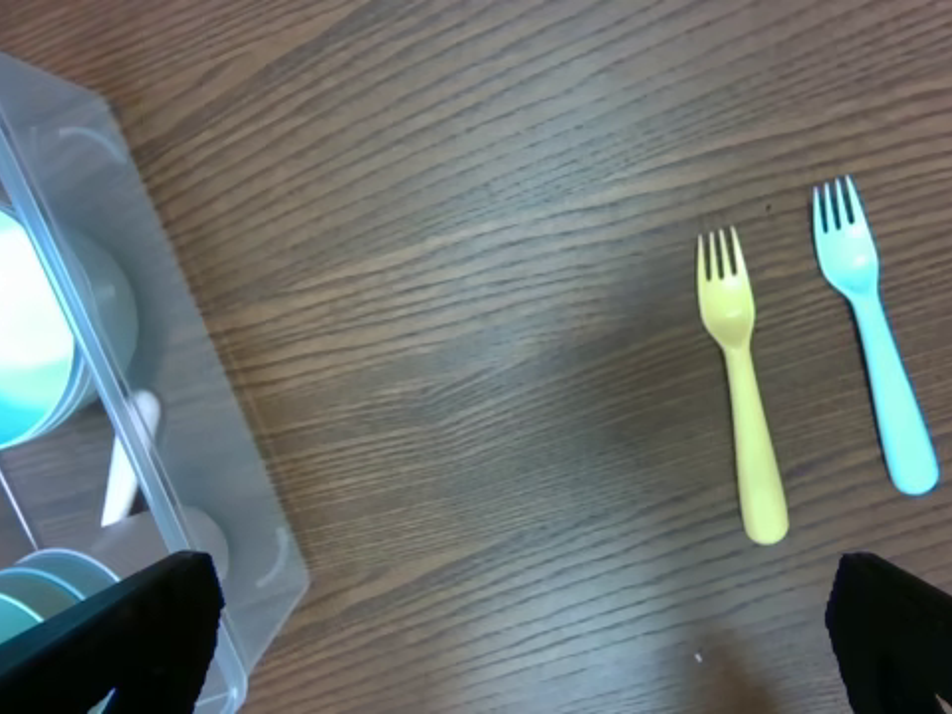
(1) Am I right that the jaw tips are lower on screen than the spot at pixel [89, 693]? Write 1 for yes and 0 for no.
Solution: 0.
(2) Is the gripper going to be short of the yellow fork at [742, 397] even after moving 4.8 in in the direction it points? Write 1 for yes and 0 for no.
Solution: 1
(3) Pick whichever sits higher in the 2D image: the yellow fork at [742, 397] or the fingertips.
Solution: The yellow fork at [742, 397] is higher in the 2D image.
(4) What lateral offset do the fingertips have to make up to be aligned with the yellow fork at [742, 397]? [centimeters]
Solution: Just about 11.0 cm to the right.
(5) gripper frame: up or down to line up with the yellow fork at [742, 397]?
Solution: Move down.
